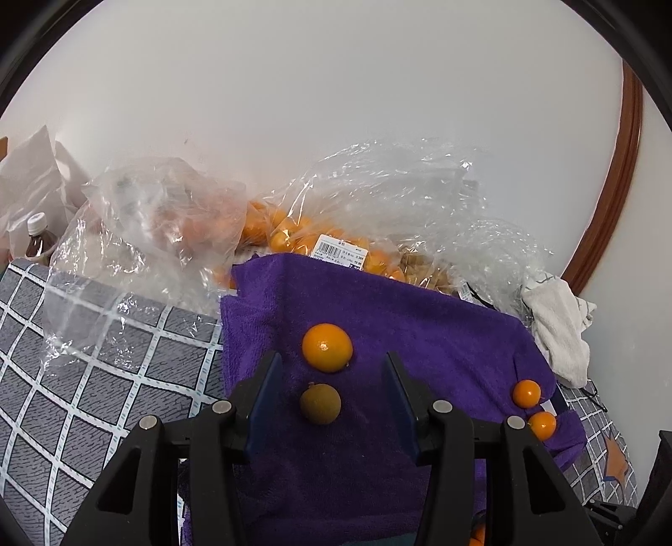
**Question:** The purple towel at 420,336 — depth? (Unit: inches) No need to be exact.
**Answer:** Around 10 inches.

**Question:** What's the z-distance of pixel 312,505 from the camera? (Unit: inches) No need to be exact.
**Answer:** Around 4 inches.

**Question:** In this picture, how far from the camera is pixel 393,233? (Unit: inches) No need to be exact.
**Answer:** Around 13 inches.

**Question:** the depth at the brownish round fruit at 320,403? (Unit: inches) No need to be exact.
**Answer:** Around 5 inches.

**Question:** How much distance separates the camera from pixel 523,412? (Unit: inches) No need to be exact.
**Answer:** Around 8 inches.

